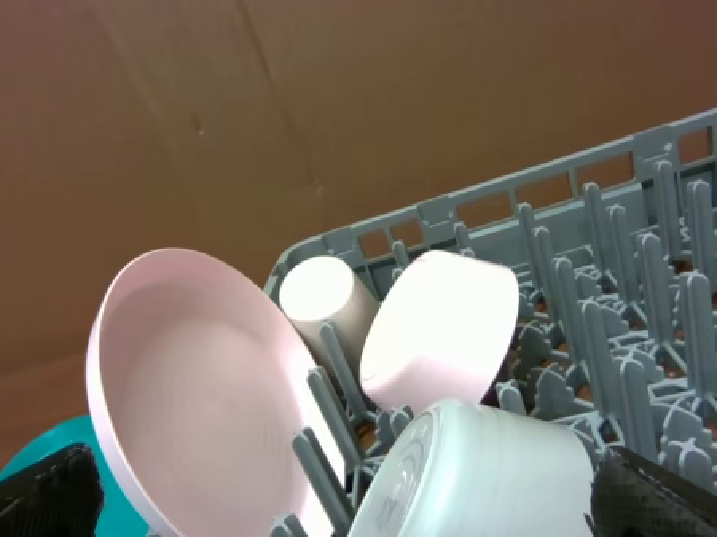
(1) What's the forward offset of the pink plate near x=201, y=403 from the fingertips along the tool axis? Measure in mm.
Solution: 170
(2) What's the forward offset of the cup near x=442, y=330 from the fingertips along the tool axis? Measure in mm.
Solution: 170
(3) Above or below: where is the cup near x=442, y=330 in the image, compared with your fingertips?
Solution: above
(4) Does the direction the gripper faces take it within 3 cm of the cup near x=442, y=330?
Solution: no
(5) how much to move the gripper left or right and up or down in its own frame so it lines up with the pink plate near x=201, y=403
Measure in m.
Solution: left: 0.084 and down: 0.116
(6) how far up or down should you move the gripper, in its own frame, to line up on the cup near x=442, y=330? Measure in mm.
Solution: down: 67
